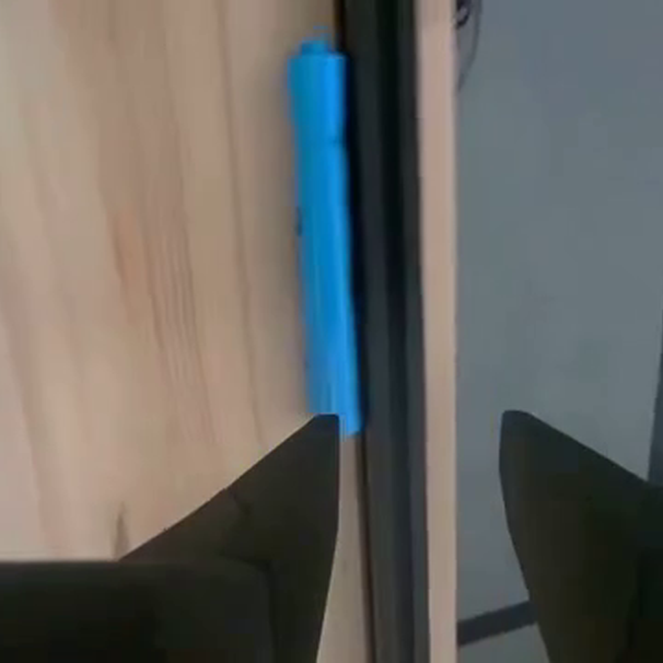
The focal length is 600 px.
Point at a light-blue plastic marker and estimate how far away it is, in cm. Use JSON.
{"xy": [317, 65], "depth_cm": 17.0}
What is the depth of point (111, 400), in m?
0.185
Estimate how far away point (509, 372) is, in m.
1.348
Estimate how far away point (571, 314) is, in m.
1.370
